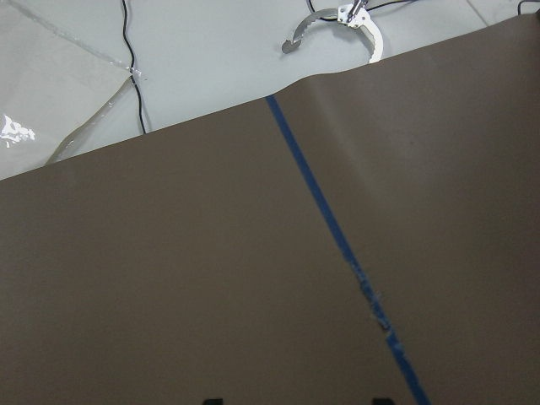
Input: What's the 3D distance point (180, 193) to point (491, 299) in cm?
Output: 31.7 cm
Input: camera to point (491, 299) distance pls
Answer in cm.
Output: It's about 36.1 cm away.
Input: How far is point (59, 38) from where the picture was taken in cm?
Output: About 61.9 cm.
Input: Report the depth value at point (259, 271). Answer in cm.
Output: Roughly 37.6 cm.
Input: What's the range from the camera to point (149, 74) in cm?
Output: About 60.0 cm.
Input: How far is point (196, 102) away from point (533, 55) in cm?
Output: Looks like 44.0 cm.
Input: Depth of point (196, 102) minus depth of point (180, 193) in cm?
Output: 17.1 cm behind.
